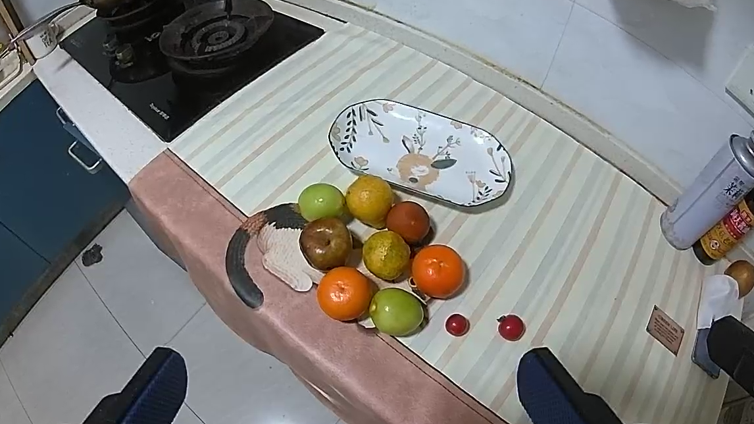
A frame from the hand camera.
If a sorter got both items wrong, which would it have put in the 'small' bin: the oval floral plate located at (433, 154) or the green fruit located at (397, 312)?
The oval floral plate
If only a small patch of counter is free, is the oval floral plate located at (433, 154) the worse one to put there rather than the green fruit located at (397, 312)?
Yes
